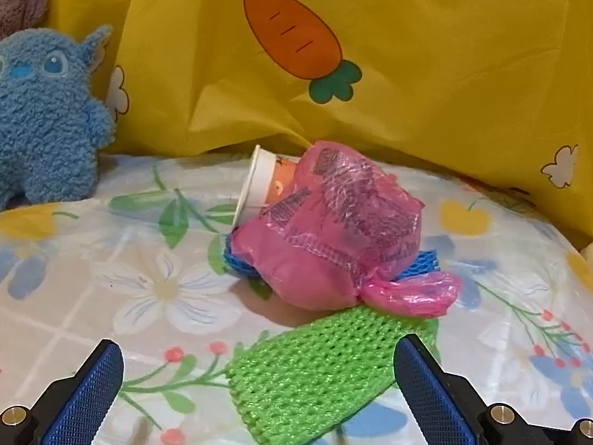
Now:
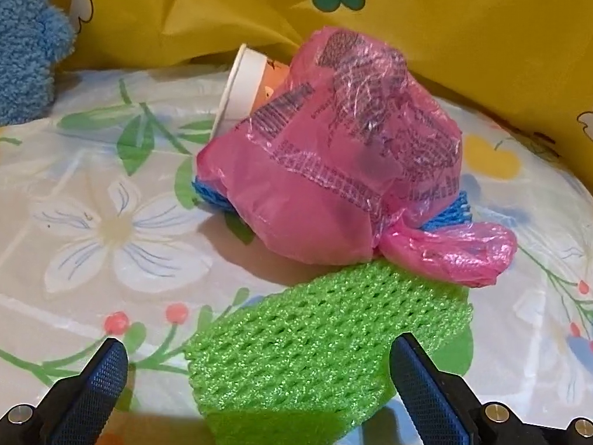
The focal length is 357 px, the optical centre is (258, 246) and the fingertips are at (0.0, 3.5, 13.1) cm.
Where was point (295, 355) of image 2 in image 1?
[304, 367]
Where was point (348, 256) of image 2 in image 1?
[338, 303]
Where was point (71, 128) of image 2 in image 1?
[119, 208]
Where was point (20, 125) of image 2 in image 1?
[73, 202]
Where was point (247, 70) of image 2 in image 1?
[261, 169]
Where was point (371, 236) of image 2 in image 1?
[353, 288]
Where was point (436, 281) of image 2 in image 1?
[402, 316]
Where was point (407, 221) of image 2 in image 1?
[380, 276]
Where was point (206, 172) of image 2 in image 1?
[238, 248]
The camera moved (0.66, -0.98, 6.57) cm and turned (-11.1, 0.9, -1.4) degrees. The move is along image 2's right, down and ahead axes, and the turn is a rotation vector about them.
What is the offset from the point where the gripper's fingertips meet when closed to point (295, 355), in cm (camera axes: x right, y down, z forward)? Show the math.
Match in image 1: (304, 367)
Lens distortion: small
Without the rotation = (304, 367) rotated by (11.1, -0.9, 1.4) degrees = (294, 295)
Shift in y = 295 − 355 = -60 px
Pixels from centre = 295 − 246 = 49 px
Depth = (focal length × move down − pixels from centre × move ahead) ÷ shift = (357 × (-0.98) − 49 × 6.57) ÷ (-60) = (-349.86 − 321.93) ÷ (-60) = -671.79 ÷ (-60) = 11.2 cm
Right of the camera ≈ 1.2 cm
Down from the camera ≈ 3.6 cm
Offset = (right, down, depth) − fingertips = (1.2, 3.6, 11.2) − (0.0, 3.5, 13.1) = (1.2, 0.1, -1.9) cm
Between the fingers? yes
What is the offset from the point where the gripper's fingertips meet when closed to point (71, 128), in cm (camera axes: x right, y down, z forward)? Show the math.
Match in image 1: (119, 208)
Lens distortion: too large to triangulate
Estimated depth ≈ 21.8 cm
Right of the camera ≈ -13.3 cm
Down from the camera ≈ -8.4 cm
Offset = (right, down, depth) − fingertips = (-13.3, -8.4, 21.8) − (0.0, 3.5, 13.1) = (-13.3, -11.9, 8.7) cm
Between the fingers? no
